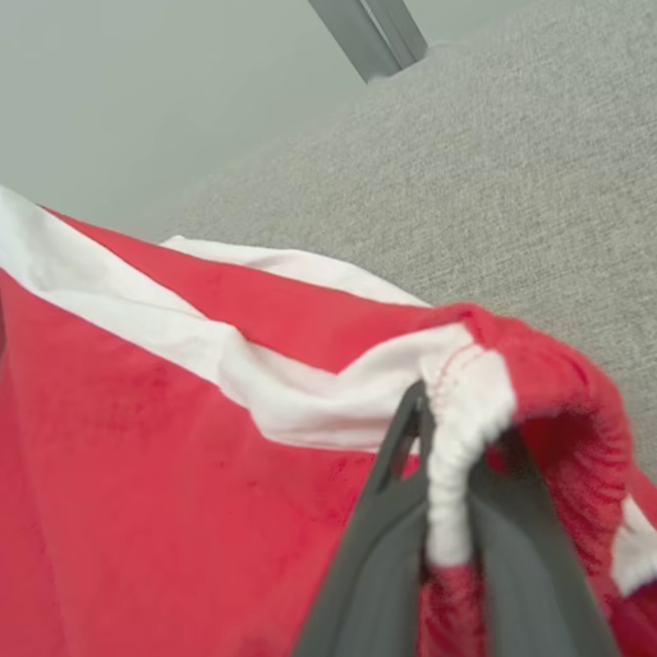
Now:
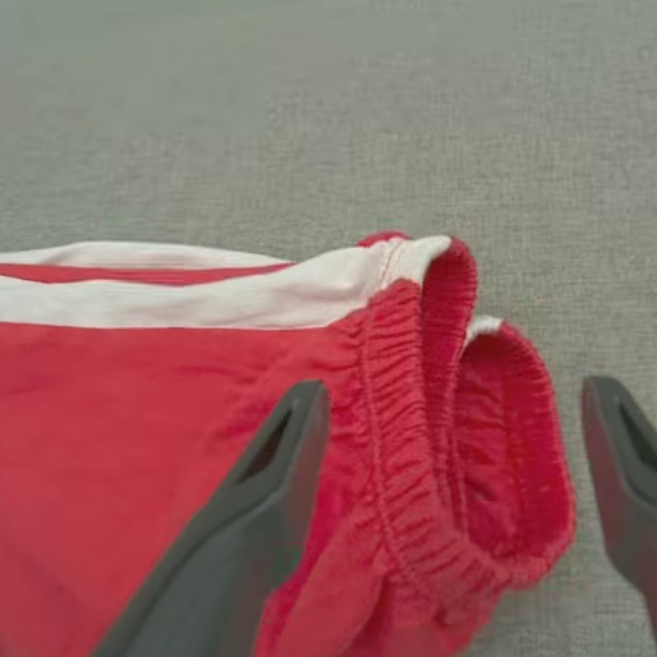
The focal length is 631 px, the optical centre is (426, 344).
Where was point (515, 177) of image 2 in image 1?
[495, 250]
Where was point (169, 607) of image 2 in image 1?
on the gripper
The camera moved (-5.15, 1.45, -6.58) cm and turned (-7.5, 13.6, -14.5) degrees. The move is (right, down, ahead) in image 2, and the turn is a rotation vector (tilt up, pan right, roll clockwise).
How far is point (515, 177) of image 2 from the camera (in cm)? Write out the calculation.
Same point in image 1: (495, 250)
Lens distortion: small
Without the rotation = (495, 250) rotated by (7.5, -13.6, 14.5) degrees = (378, 166)
Disparity in x = 378 - 515 = -137 px
Pixels from centre = 378 - 426 = -48 px
Depth = (focal length × move right - pixels from centre × move ahead) / disparity = (631 × (-5.15) - (-48) × (-6.58)) / (-137) = (-3249.65 - 315.84) / (-137) = -3565.49 / (-137) = 26.0 cm
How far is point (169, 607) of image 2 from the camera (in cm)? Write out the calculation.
Same point in image 1: it moves with the camera, so can't triangulate
Depth by eye ≈ 6.7 cm
